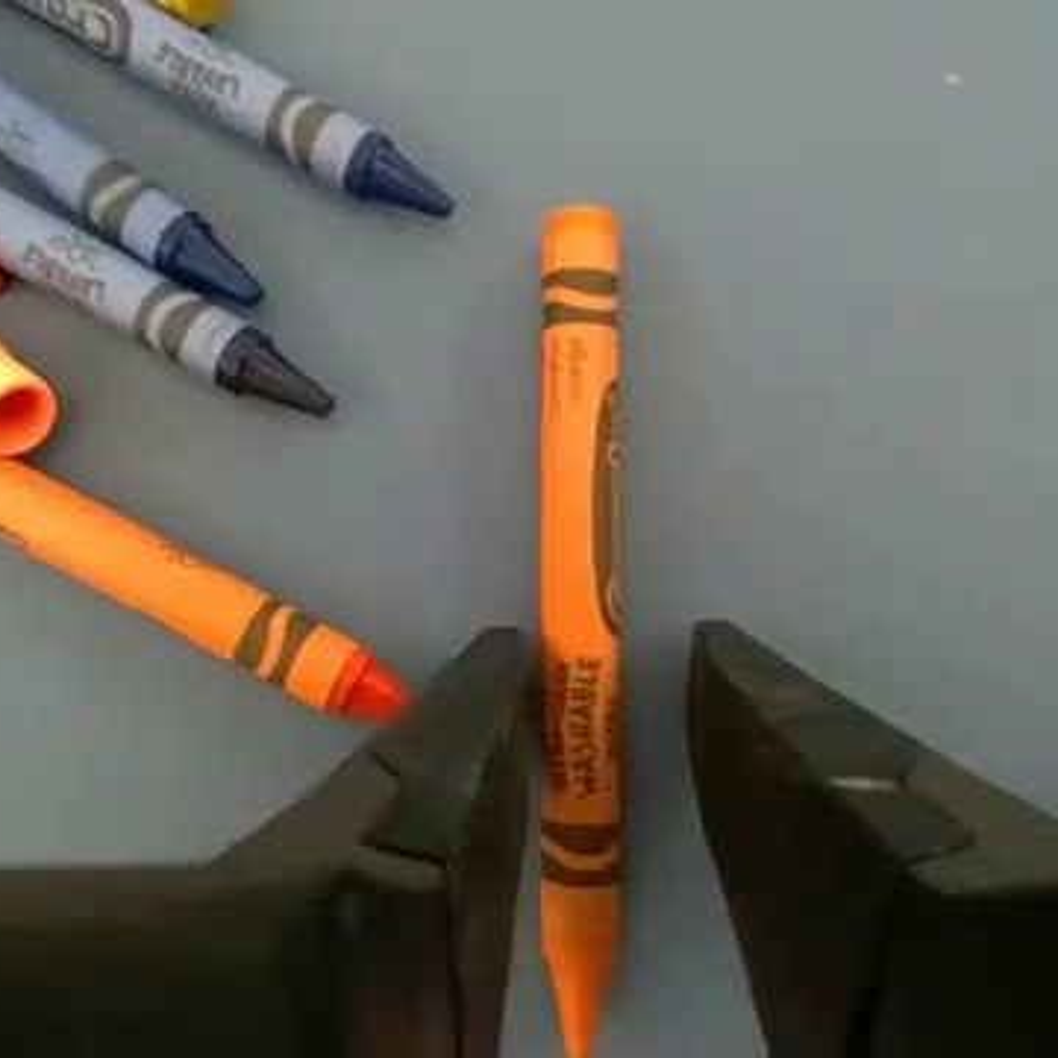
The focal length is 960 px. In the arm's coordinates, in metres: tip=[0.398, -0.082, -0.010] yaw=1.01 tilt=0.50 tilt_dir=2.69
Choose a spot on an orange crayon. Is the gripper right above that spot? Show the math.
Orange crayon: pixel (580, 559)
Spot straight below the gripper: (606, 685)
Gap right in the picture ≈ -0.003 m
Gap up in the picture ≈ 0.014 m
Picture right, in the arm's axes = (cos(yaw), sin(yaw)) = (cos(1.01), sin(1.01)) = (0.532, 0.847)
Picture up, in the arm's axes = (-sin(yaw), cos(yaw)) = (-0.847, 0.532)
Move = gap right × picture right + gap up × picture up = -0.003 × (0.532, 0.847) + 0.014 × (-0.847, 0.532) = (-0.013, 0.005) m
Goal = tip + move = (0.398, -0.082) + (-0.013, 0.005) = (0.385, -0.077) m
Length of the move = √((-0.013)² + 0.005²) = 0.014 m
Lined up (within 0.02 m)? 0.014 < 0.02, so yes
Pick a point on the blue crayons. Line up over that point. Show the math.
Blue crayons: pixel (80, 186)
Spot straight below the gripper: (606, 685)
Gap right in the picture ≈ -0.060 m
Gap up in the picture ≈ 0.057 m
Picture right, in the arm's axes = (cos(yaw), sin(yaw)) = (cos(1.01), sin(1.01)) = (0.532, 0.847)
Picture up, in the arm's axes = (-sin(yaw), cos(yaw)) = (-0.847, 0.532)
Move = gap right × picture right + gap up × picture up = -0.060 × (0.532, 0.847) + 0.057 × (-0.847, 0.532) = (-0.080, -0.020) m
Goal = tip + move = (0.398, -0.082) + (-0.080, -0.020) = (0.318, -0.102) m
Length of the move = √((-0.080)² + (-0.020)²) = 0.082 m
Lined up before the move (within 0.02 m)? 0.082 ≥ 0.02, so no
